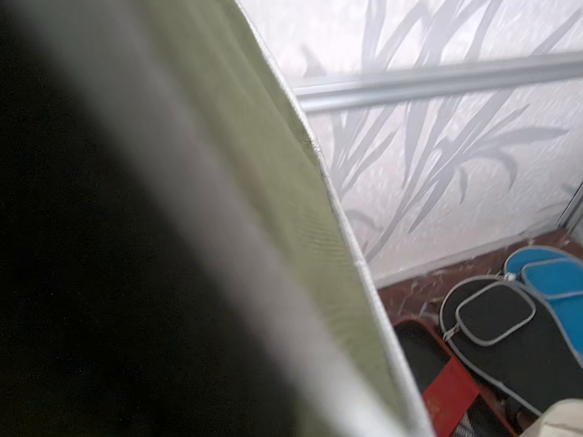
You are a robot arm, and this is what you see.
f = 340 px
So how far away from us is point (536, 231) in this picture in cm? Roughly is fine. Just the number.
79
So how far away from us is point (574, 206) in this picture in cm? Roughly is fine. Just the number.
77
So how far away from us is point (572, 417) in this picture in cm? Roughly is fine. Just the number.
26
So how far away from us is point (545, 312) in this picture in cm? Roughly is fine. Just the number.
56
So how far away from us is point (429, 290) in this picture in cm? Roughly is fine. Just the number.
66
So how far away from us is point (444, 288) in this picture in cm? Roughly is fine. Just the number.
66
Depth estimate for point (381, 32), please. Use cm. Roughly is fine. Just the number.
40
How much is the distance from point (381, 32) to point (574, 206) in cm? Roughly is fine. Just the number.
71
